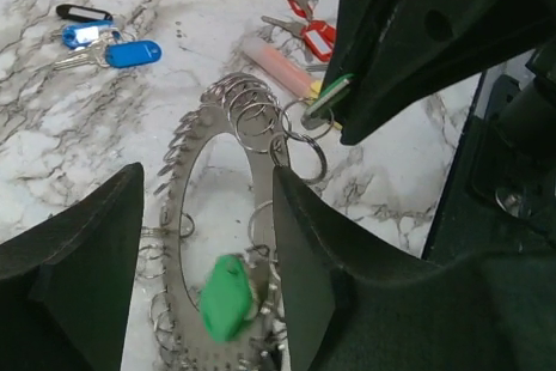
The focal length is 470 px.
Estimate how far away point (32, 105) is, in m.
0.335
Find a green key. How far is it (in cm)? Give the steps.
Pixel: (226, 302)
Opposite edges: (226, 255), (226, 341)
Span in pixels = 341 - 255 = 86 px
Real span ≈ 3.3 cm
Distance = focal length × real span / span in pixels = 470 × 3.3 / 86 = 18.0 cm
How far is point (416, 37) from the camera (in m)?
0.117
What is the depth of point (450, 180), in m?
0.389
